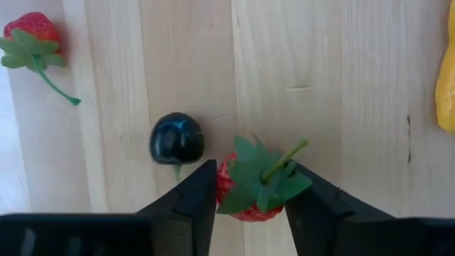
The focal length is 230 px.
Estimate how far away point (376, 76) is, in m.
0.10
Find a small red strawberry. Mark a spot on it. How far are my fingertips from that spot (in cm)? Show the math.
Where the fingertips would meet: at (251, 170), depth ≈ 11.0 cm
Small red strawberry: at (259, 182), depth ≈ 8.6 cm
Ahead = object depth - fingertip depth = 8.6 - 11.0 = -2.4 cm
Right of the fingertips ≈ 0.1 cm
Down from the fingertips ≈ 0.0 cm
Distance = √(ahead² + right² + down²) = √((-2.4)² + 0.1² + 0.0²) = 2.4 cm
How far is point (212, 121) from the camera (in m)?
0.12
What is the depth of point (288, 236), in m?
0.11
